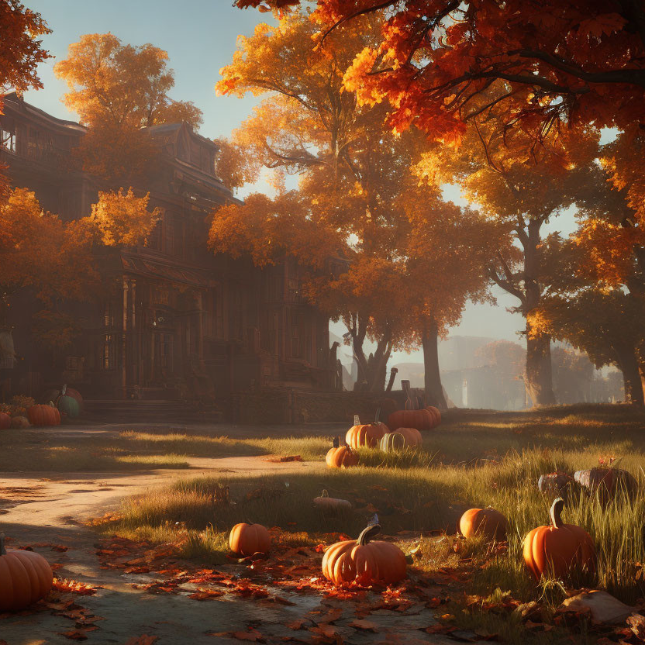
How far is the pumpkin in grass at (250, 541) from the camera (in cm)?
632.8
